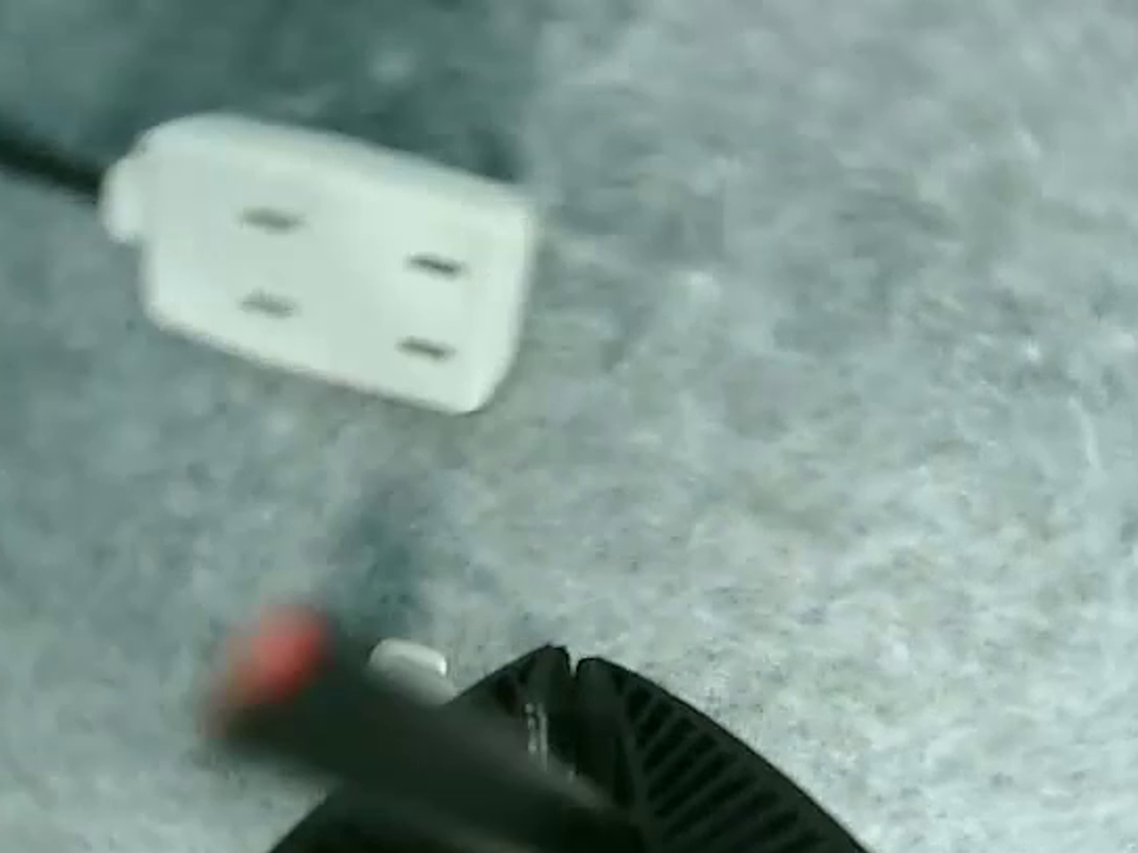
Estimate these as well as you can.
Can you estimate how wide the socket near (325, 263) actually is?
About 0.033m, judging by the image.
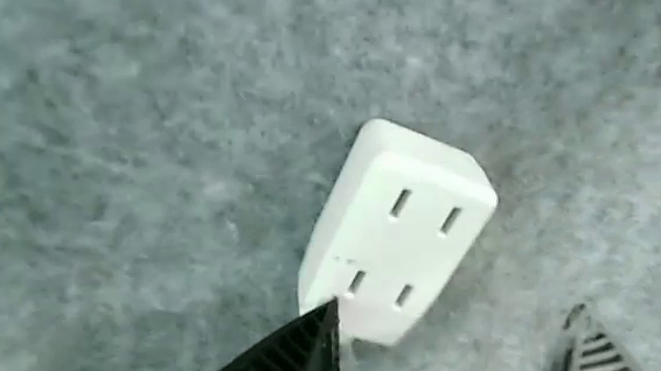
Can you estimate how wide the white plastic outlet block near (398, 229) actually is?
About 0.033m, judging by the image.
